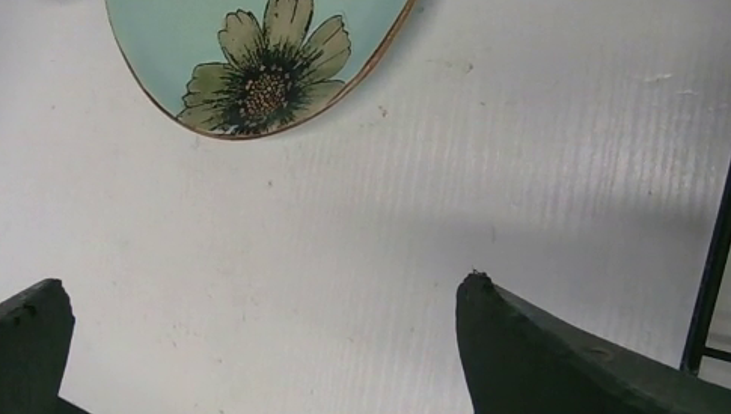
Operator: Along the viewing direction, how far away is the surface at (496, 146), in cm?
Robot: Approximately 26.2 cm
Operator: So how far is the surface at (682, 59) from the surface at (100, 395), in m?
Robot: Approximately 0.364 m
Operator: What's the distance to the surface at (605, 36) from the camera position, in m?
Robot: Approximately 0.239 m
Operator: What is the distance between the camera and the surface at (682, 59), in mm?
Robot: Approximately 228 mm
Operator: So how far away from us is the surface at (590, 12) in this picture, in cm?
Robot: Approximately 24.1 cm
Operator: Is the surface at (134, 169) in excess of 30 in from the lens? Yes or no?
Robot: No
